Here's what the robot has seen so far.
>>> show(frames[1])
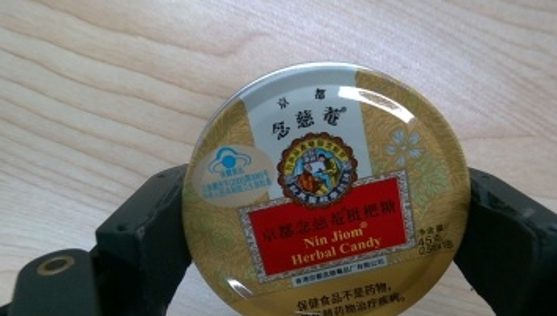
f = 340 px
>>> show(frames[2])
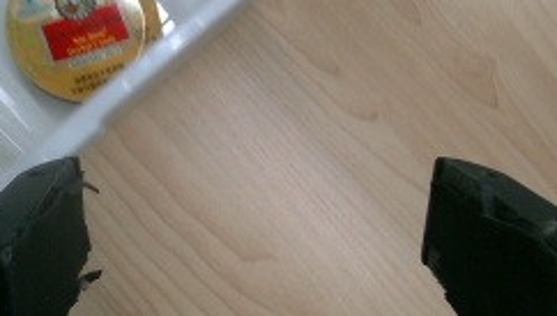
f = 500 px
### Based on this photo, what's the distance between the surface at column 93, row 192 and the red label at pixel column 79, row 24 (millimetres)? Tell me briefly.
Around 82 mm, point to point.

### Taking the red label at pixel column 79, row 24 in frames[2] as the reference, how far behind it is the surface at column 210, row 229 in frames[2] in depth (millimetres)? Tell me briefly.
About 41 mm.

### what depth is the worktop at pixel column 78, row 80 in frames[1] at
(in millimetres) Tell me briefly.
Roughly 126 mm.

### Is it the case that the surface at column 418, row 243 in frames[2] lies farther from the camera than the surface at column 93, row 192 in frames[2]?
Yes

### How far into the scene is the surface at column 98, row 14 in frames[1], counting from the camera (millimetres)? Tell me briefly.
About 123 mm from the camera.

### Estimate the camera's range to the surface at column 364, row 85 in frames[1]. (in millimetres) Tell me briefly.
Depth: 65 mm.

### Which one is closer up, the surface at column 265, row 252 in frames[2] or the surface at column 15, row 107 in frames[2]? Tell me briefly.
The surface at column 15, row 107 in frames[2] sits closer.

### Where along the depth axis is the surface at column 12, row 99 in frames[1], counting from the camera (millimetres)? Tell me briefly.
127 mm or so.

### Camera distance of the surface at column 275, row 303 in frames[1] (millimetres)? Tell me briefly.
Its depth is about 75 mm.

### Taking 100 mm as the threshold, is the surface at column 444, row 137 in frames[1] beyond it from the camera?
No

